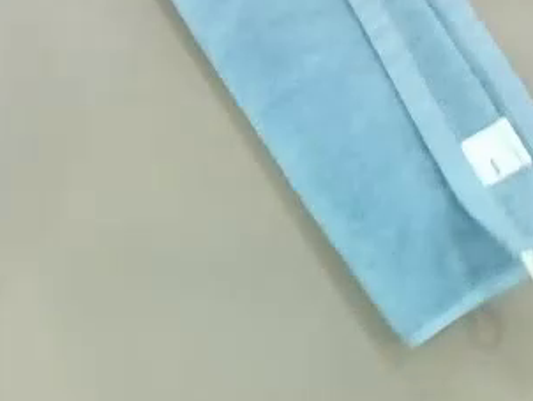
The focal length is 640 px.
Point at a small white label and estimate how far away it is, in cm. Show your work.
Location: (495, 151)
Edges: (482, 129), (508, 175)
Size in the image = sqrt((508 - 482)^2 + (175 - 129)^2) = 53 px
Physical size ≈ 3.2 cm
Distance = focal length * physical size / size in the image = 640 * 3.2 / 53 = 38.6 cm
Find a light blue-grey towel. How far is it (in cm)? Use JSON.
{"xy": [346, 41], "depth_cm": 38.7}
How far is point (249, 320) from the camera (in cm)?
39.5
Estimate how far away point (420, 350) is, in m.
0.39
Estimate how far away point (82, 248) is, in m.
0.41
